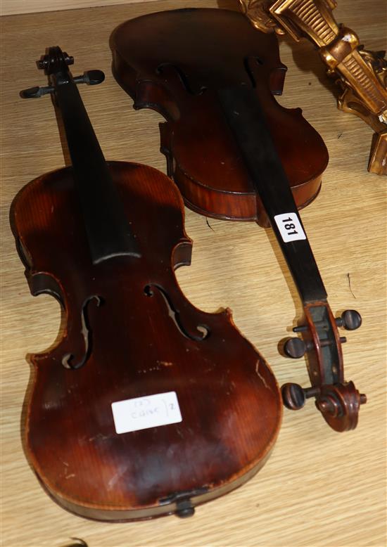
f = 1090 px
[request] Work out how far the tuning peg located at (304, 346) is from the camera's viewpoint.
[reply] Close to 1005mm.
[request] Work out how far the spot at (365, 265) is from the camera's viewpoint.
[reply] Close to 1204mm.
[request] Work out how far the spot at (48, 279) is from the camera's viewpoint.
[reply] Close to 1066mm.
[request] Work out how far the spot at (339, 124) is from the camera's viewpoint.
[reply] Close to 1369mm.
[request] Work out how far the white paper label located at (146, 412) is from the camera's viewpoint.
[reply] Close to 944mm.
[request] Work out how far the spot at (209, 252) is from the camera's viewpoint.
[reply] Close to 1203mm.
